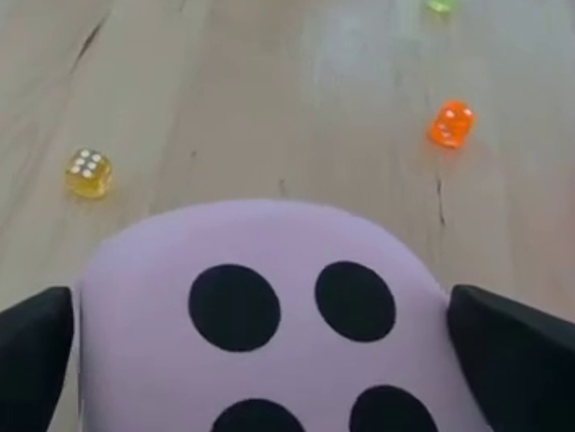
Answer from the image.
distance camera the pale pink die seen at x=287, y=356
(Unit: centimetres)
It's about 9.7 centimetres away.

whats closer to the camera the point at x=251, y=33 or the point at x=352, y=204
The point at x=352, y=204 is nearer.

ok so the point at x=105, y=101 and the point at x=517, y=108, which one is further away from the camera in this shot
I'd go with the point at x=517, y=108.

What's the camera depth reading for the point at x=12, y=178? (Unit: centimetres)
It's 19.7 centimetres away.

